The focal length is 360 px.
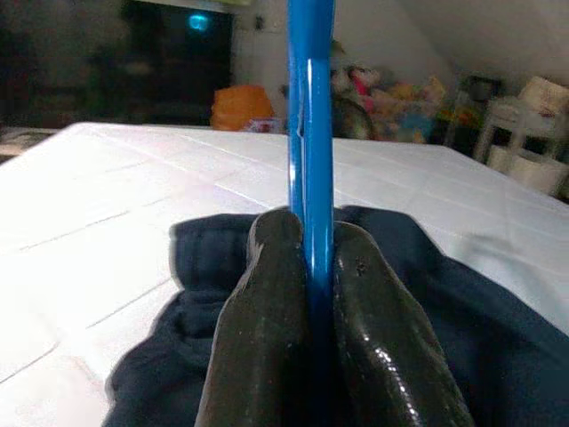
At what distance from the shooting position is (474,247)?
15.20 inches

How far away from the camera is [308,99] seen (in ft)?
0.29

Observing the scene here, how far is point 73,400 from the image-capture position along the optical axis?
0.568ft

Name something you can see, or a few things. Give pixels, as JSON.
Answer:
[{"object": "blue hanger bar", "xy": [311, 133]}]

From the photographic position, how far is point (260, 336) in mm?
58

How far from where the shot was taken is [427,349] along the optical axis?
0.06 m

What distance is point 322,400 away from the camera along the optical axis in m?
0.07

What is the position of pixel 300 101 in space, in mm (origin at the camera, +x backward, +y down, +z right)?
(-95, -29, 3)

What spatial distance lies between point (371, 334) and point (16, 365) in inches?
8.38

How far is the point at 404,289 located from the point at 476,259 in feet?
1.12

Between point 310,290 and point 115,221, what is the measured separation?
32.2 centimetres

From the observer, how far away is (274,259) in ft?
0.24

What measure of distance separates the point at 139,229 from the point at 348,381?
31.6 cm

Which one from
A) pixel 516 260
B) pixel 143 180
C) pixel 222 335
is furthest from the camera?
pixel 143 180

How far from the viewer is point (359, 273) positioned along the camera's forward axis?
6.8cm

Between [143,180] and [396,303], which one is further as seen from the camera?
[143,180]

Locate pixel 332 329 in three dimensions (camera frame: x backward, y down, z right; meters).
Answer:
(-0.072, 0.023, 0.009)
